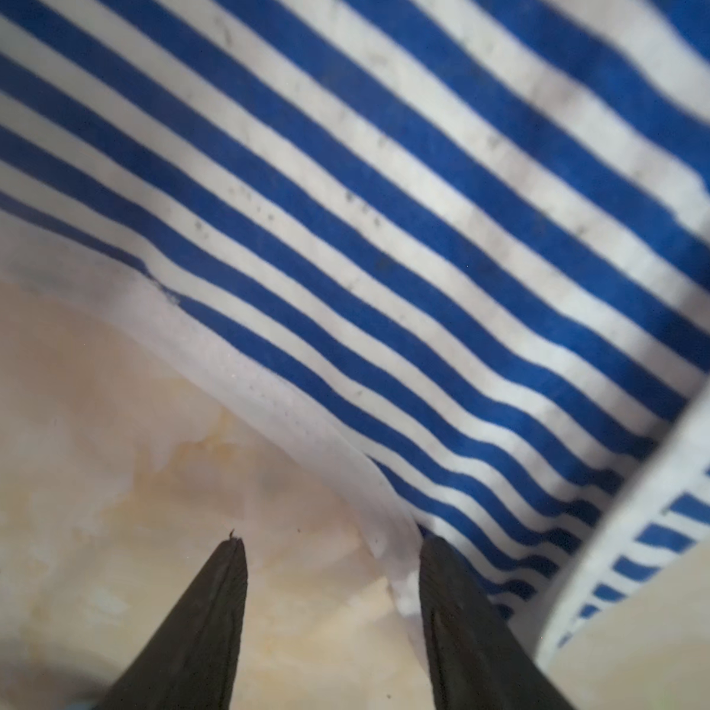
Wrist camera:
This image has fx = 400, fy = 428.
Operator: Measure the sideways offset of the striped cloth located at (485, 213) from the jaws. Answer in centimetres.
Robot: right by 2.7
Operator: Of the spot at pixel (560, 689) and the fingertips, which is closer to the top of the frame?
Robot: the fingertips
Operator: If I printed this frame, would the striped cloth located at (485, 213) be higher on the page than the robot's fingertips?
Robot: yes
